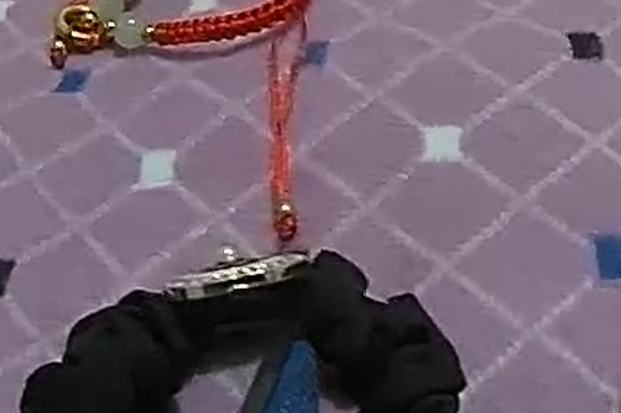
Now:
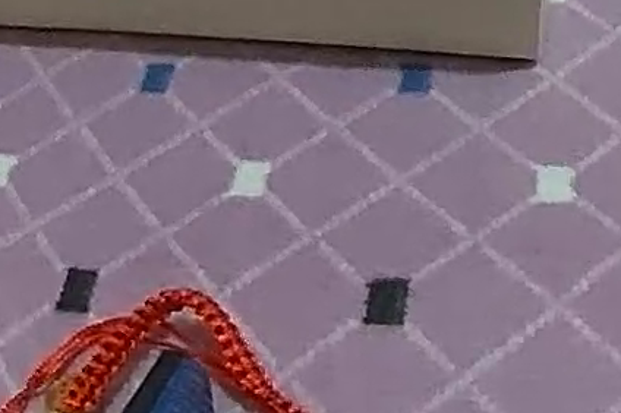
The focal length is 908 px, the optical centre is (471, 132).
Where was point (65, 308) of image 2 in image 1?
out of view
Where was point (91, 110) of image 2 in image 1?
out of view
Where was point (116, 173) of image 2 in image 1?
out of view
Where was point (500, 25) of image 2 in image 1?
out of view
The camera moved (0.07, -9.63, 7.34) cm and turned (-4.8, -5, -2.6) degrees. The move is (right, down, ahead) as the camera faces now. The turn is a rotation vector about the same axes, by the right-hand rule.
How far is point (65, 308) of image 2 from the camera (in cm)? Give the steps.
Same point in image 1: out of view, so can't triangulate
Depth by eye ~ 14.0 cm
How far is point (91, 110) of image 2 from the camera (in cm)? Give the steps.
Same point in image 1: out of view, so can't triangulate
Depth by eye ~ 17.0 cm
